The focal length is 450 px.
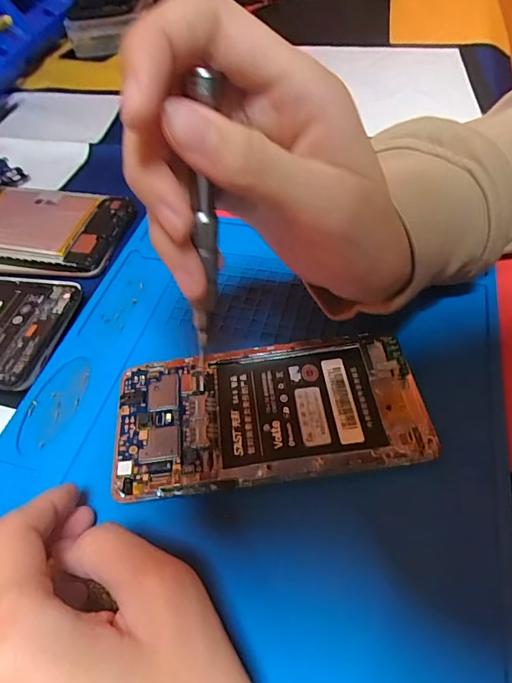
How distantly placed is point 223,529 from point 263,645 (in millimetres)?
42

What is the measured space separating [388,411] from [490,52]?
17.96 inches

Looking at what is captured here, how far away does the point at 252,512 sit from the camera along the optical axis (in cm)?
18.8

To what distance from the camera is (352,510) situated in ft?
0.62

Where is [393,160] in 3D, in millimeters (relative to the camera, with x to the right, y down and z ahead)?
(69, -91, 226)

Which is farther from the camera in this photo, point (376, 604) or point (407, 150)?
point (407, 150)

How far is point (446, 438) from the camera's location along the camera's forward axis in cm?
19.9

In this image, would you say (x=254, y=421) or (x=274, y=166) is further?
(x=254, y=421)

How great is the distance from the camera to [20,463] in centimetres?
20.7

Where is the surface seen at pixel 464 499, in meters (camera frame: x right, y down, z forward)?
(0.086, 0.065, 0.185)

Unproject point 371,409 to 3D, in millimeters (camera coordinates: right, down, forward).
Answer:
(53, 31, 206)

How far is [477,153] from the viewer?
0.692 feet

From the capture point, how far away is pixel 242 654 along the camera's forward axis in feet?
0.52

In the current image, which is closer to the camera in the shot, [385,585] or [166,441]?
[385,585]

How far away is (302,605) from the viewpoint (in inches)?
6.70

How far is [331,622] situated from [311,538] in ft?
0.10

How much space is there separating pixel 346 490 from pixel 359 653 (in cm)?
5.7

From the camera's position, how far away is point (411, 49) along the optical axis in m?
0.46

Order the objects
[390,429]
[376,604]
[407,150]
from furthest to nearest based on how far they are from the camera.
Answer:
[407,150]
[390,429]
[376,604]

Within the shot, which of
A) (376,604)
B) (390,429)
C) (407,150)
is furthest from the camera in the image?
(407,150)

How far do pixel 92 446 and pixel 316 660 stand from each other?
0.13 m

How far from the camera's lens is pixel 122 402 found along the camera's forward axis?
0.22 m

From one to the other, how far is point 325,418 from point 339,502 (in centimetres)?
3.7
